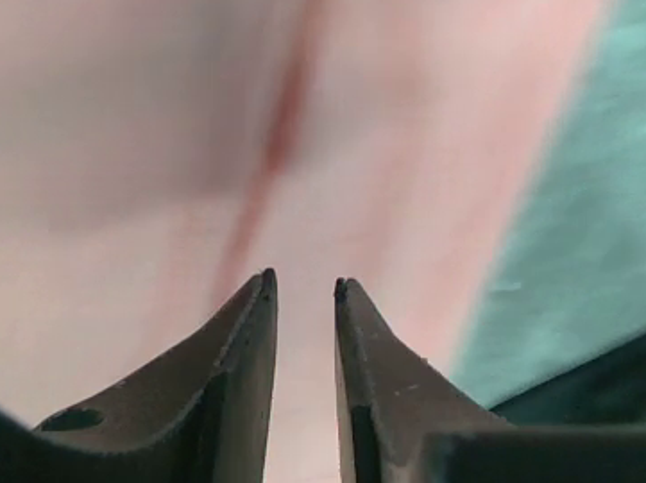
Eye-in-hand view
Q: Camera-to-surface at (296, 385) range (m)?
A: 0.248
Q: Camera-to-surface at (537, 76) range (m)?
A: 0.229
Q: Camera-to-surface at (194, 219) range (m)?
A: 0.191
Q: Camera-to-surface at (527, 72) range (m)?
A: 0.225
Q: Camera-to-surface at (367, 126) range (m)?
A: 0.204
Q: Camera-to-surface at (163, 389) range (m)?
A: 0.087
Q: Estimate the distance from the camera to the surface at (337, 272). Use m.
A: 0.230
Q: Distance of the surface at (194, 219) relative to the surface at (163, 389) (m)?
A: 0.108
